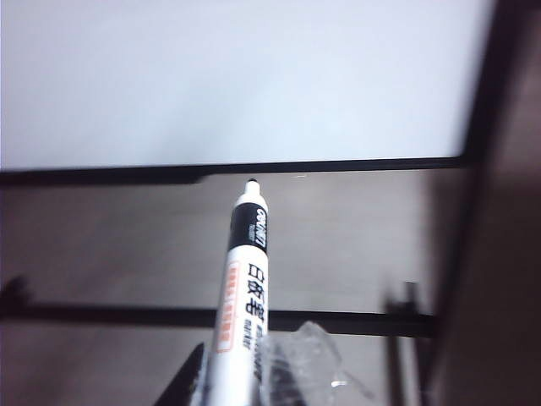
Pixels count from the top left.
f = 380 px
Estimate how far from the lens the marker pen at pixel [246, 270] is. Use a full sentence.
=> The camera's distance to the marker pen at pixel [246, 270] comes out to 119 mm.
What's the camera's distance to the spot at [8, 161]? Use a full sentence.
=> Judging by eye, the spot at [8, 161] is 560 mm from the camera.
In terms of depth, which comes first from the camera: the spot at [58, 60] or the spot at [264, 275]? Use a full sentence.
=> Weighing the spot at [58, 60] against the spot at [264, 275] for camera distance, the nearer is the spot at [264, 275].
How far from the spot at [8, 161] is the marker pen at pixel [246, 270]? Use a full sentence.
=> The segment joining the marker pen at pixel [246, 270] and the spot at [8, 161] has a length of 587 mm.
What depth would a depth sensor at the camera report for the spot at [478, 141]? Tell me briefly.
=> The depth at the spot at [478, 141] is 427 mm.
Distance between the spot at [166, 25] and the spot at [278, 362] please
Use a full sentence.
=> distance from the spot at [166, 25] to the spot at [278, 362] is roughly 399 mm
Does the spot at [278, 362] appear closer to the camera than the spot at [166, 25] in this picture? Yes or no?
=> Yes
